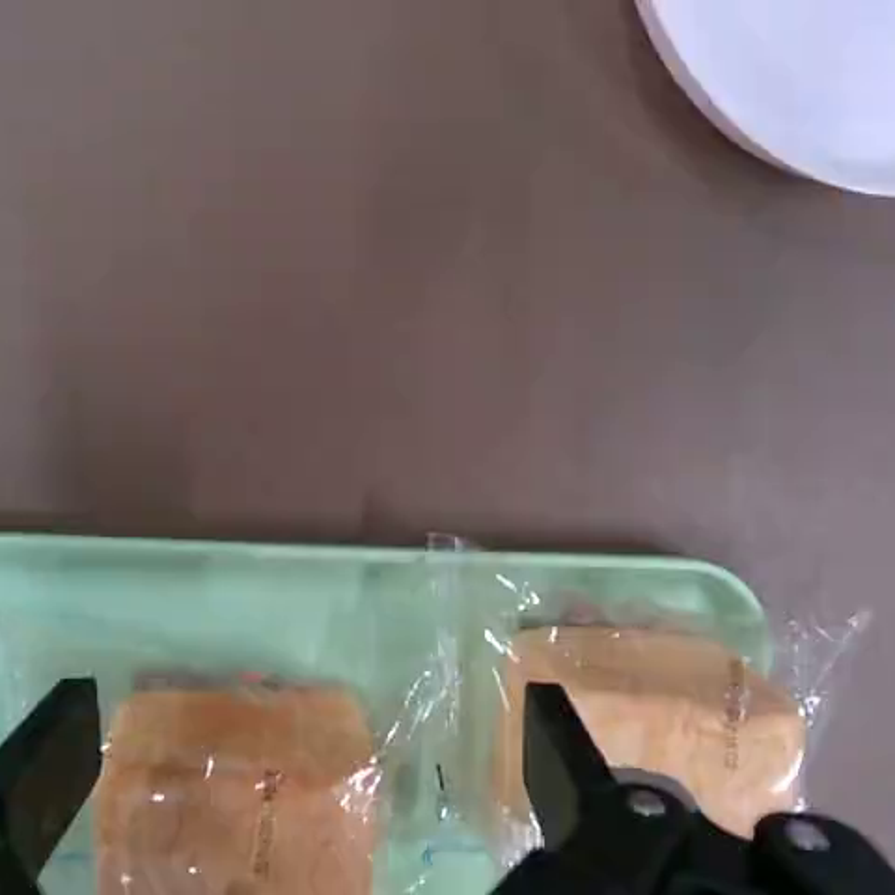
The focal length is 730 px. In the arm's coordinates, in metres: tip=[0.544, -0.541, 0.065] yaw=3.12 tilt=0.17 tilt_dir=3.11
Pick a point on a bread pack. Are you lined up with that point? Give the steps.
Bread pack: pixel (245, 784)
Spot straight below the gripper: (293, 597)
Offset right in the image ≈ -0.016 m
Offset up in the image ≈ -0.031 m
Image right, in the arm's axes = (cos(yaw), sin(yaw)) = (cos(3.12), sin(3.12)) = (-1.000, 0.022)
Image up, in the arm's axes = (-sin(yaw), cos(yaw)) = (-0.022, -1.000)
Move = offset right × image right + offset up × image up = -0.016 × (-1.000, 0.022) + (-0.031) × (-0.022, -1.000) = (0.017, 0.031) m
Goal = tip + move = (0.544, -0.541) + (0.017, 0.031) = (0.561, -0.510) m
Distance to move = √(0.017² + 0.031²) = 0.035 m
Lined up (within 0.02 m)? 0.035 ≥ 0.02, so no
